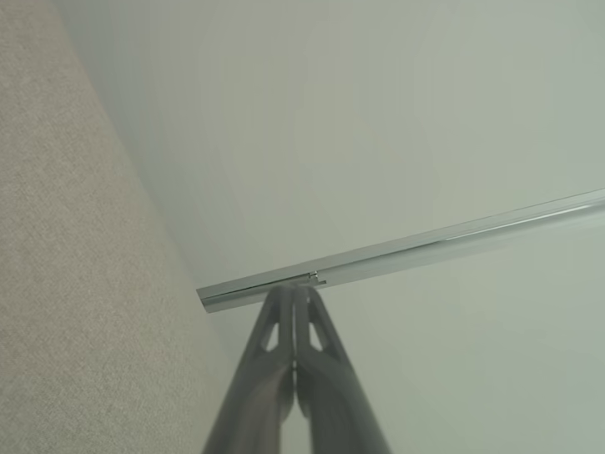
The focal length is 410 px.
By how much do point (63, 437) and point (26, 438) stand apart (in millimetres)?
24

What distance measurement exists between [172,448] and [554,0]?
0.745 metres

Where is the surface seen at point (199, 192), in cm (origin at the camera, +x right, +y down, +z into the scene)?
(-17.7, -5.8, 71.0)

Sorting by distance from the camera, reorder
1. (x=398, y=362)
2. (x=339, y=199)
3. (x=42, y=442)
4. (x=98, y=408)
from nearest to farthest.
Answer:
(x=42, y=442) < (x=98, y=408) < (x=339, y=199) < (x=398, y=362)

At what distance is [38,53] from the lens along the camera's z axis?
0.987 ft

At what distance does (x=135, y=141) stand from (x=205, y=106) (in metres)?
0.126

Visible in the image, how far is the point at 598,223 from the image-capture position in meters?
0.782

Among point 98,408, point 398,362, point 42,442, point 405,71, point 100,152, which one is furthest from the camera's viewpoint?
point 398,362

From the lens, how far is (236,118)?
662 millimetres

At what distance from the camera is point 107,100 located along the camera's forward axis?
2.063ft

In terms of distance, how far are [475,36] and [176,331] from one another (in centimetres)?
59.1

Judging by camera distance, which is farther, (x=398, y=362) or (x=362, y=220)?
(x=398, y=362)

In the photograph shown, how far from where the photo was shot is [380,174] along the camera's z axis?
723 millimetres

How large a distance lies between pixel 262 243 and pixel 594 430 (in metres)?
1.082

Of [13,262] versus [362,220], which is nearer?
[13,262]

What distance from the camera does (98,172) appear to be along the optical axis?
0.328 m

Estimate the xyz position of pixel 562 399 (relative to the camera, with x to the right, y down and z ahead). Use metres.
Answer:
(0.673, 0.444, 1.003)

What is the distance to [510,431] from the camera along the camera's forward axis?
1.050 meters

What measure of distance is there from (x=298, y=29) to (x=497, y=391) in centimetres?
92.5

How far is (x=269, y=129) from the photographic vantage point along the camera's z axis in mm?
673

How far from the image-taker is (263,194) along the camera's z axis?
72.2 centimetres

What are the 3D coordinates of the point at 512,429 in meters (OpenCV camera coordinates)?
(0.569, 0.546, 1.045)
